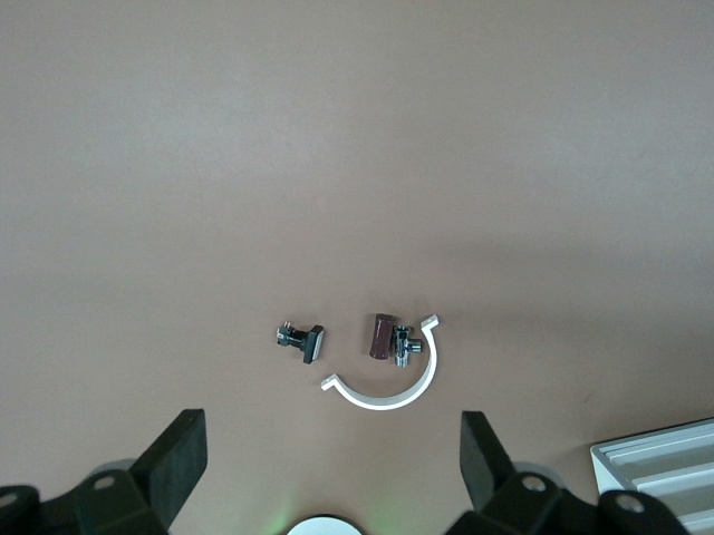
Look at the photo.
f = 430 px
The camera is 612 millimetres above the tabletop.
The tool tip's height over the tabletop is 464 millimetres.
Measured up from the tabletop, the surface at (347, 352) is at 0 millimetres.
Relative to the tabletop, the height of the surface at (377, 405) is 18 millimetres.
